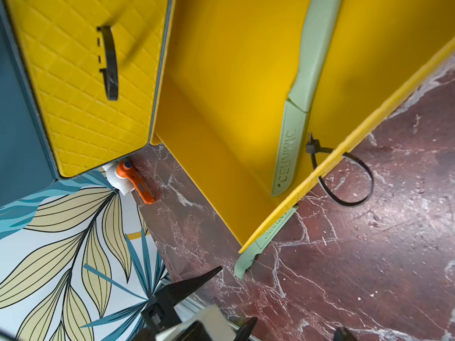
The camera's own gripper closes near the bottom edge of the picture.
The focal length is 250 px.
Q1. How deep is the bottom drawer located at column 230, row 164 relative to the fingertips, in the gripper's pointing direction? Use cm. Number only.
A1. 16.8

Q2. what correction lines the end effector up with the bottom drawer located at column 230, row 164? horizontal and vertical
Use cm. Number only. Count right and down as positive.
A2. (-1.3, -0.7)

